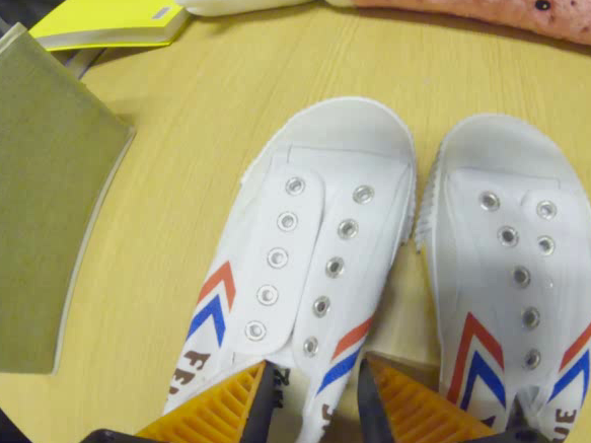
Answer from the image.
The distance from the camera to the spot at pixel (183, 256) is 196 mm.
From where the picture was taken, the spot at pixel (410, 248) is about 166 mm away.
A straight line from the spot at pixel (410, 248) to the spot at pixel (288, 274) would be 69 mm long.
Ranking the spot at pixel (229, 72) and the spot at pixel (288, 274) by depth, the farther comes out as the spot at pixel (229, 72).
